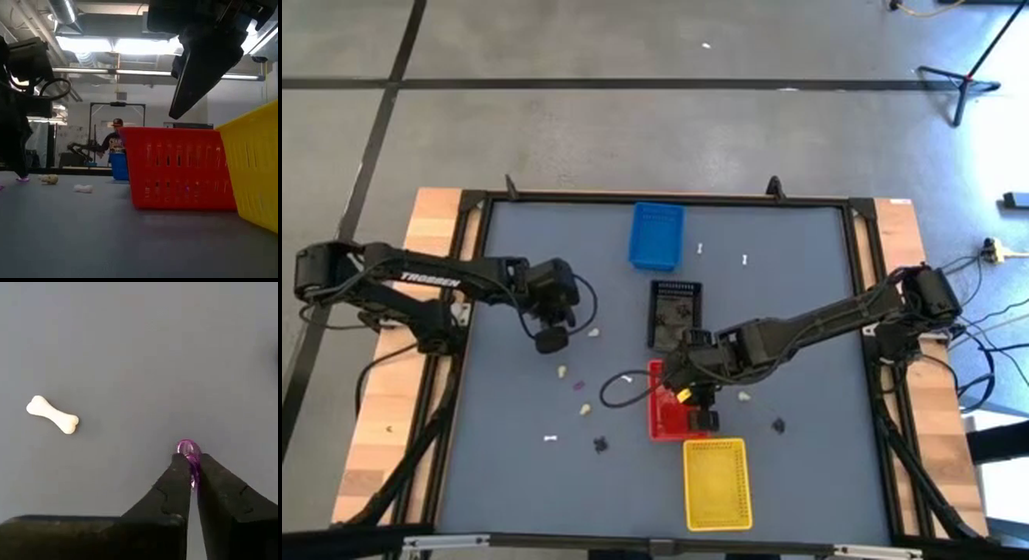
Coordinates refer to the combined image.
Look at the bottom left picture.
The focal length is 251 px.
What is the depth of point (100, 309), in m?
0.127
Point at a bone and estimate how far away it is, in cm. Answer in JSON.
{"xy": [52, 415], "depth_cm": 12.3}
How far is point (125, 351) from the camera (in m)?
0.126
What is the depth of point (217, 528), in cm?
6.3
